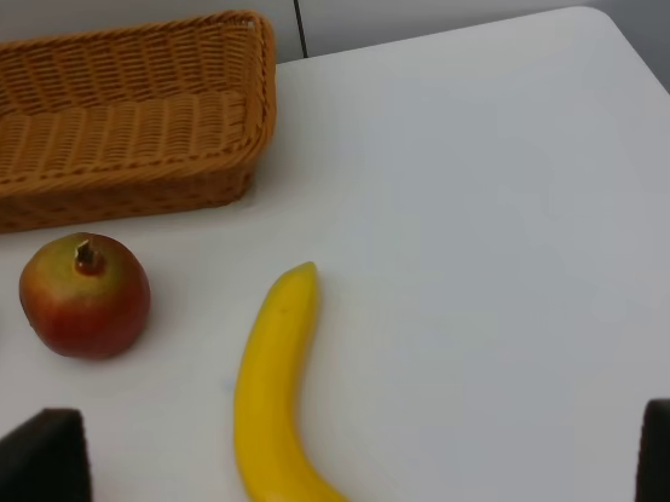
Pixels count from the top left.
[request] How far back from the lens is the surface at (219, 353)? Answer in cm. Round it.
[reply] Looks like 45cm.
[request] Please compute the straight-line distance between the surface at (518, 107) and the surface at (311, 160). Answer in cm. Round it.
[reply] roughly 17cm
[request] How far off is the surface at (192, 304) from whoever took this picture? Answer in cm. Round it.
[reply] Its depth is about 48cm.
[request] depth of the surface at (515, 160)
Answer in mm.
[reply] I'd say 535mm.
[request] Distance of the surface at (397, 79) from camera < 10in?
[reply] No
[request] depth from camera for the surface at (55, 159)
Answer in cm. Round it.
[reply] Approximately 60cm.
